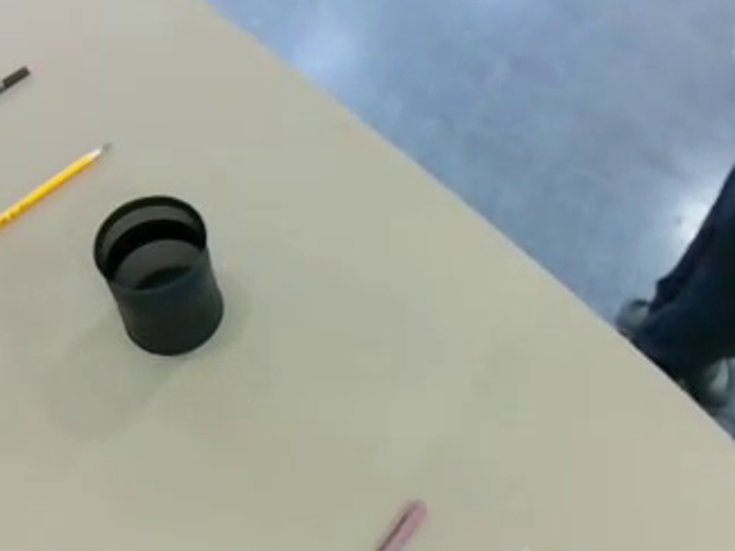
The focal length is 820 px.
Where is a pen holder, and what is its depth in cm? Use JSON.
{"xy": [173, 295], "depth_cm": 56.6}
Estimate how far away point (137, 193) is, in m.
0.715
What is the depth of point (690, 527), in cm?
54.9
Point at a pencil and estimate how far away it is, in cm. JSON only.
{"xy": [414, 511], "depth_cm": 56.7}
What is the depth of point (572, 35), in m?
2.101
